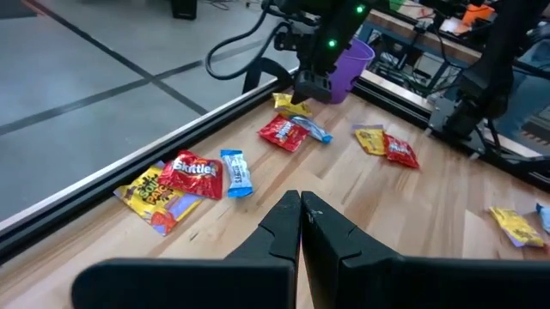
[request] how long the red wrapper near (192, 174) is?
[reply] 7.7 cm
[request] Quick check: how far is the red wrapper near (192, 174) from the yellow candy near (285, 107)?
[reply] 24.1 cm
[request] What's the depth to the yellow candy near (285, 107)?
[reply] 53.2 cm
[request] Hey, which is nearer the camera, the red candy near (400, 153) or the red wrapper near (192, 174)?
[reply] the red wrapper
